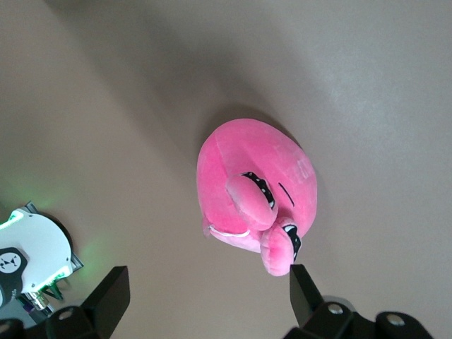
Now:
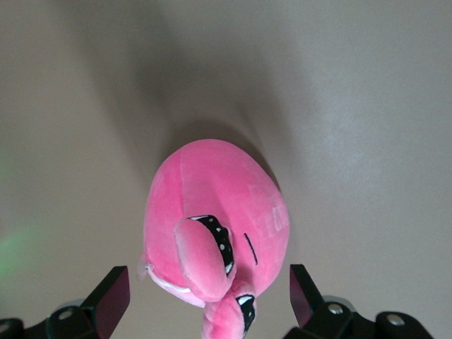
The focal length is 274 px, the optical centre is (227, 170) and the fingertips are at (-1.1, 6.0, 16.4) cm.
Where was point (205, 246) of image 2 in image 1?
[251, 189]
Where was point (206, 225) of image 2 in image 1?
[248, 177]
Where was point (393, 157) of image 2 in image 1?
[393, 97]
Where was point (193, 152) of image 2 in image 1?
[224, 131]
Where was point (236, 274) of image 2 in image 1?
[278, 211]
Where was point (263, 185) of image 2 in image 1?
[286, 144]
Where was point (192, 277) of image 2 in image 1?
[247, 211]
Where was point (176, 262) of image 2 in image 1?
[231, 214]
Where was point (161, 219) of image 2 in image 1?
[212, 187]
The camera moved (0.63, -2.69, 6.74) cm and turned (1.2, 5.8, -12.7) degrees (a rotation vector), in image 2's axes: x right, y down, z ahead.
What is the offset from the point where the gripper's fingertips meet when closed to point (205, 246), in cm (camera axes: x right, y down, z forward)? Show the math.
Same point in image 1: (251, 189)
Lens distortion: small
Without the rotation = (251, 189) rotated by (-1.2, -5.8, 12.7) degrees = (218, 196)
Disparity in y = 196 - 246 = -50 px
Pixels from centre = 196 - 170 = 26 px
Depth = (focal length * move down - pixels from centre * move ahead) / disparity = (274 * (-2.69) - 26 * 6.74) / (-50) = (-737.06 - 175.24) / (-50) = -912.3 / (-50) = 18.2 cm
Right of the camera = (x - centre x) * depth / focal length = (205 - 227) * 18.2 / 274 = -1.5 cm
Down from the camera = (y - centre y) * depth / focal length = (246 - 170) * 18.2 / 274 = 5.0 cm
Offset = (right, down, depth) - fingertips = (-1.5, 5.0, 18.2) - (-1.1, 6.0, 16.4) = (-0.4, -1.0, 1.8) cm
Between the fingers? no
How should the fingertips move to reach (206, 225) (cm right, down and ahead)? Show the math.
Same point in image 1: (248, 177)
Lens distortion: small
Without the rotation = (248, 177) rotated by (-1.2, -5.8, 12.7) degrees = (218, 184)
Disparity in y = 184 - 225 = -41 px
Pixels from centre = 184 - 170 = 14 px
Depth = (focal length * move down - pixels from centre * move ahead) / disparity = (274 * (-2.69) - 14 * 6.74) / (-41) = (-737.06 - 94.36) / (-41) = -831.42 / (-41) = 20.3 cm
Right of the camera = (x - centre x) * depth / focal length = (206 - 227) * 20.3 / 274 = -1.6 cm
Down from the camera = (y - centre y) * depth / focal length = (225 - 170) * 20.3 / 274 = 4.1 cm
Offset = (right, down, depth) - fingertips = (-1.6, 4.1, 20.3) - (-1.1, 6.0, 16.4) = (-0.5, -1.9, 3.9) cm
Between the fingers? no
